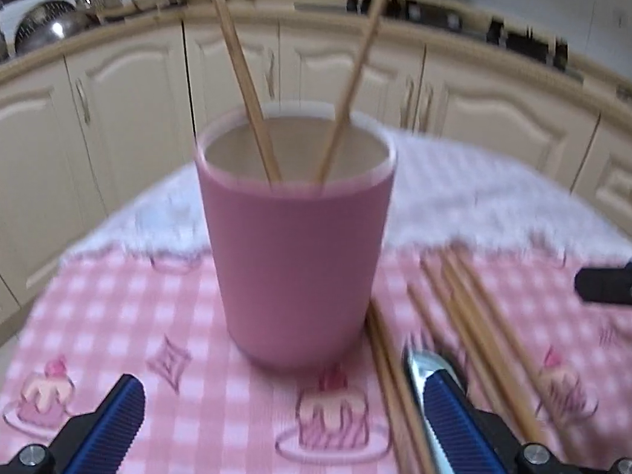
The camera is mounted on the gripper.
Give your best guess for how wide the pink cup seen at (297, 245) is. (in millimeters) 71 millimeters
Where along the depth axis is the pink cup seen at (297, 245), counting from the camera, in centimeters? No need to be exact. 13 centimeters
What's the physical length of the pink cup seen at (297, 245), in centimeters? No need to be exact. 13 centimeters
